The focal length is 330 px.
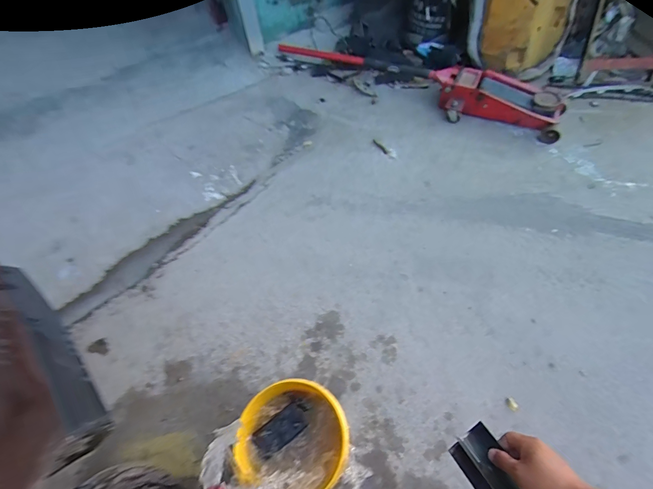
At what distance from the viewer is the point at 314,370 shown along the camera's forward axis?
107.4 cm

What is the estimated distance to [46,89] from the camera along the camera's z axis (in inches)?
74.41

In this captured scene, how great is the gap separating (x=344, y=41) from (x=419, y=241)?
134.6 cm

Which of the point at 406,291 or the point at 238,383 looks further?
the point at 406,291

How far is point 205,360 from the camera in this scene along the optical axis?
111.3 cm

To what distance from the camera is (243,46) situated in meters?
1.88

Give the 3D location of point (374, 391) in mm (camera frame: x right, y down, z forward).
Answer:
(150, 459, 1041)

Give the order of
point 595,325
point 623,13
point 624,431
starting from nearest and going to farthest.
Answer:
point 624,431
point 595,325
point 623,13

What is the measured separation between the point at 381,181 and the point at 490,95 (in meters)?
0.65

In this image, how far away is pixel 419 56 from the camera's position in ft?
6.09

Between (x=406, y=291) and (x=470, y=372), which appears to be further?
(x=406, y=291)

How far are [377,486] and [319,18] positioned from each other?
7.405 ft

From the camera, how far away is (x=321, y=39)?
1.93 m

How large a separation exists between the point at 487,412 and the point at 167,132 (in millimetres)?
1809

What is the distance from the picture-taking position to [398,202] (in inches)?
55.04

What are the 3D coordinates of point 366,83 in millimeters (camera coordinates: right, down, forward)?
(214, -866, 1791)

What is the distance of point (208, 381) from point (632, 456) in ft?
4.07

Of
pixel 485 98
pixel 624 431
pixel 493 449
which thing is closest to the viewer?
pixel 493 449

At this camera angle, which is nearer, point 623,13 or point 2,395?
point 2,395

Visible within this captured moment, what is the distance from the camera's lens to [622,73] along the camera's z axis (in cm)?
173.0

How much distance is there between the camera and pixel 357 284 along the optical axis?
3.977 ft

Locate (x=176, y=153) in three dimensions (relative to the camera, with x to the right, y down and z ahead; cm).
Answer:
(-74.2, -45.0, 164.1)

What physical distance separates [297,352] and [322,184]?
0.73 metres
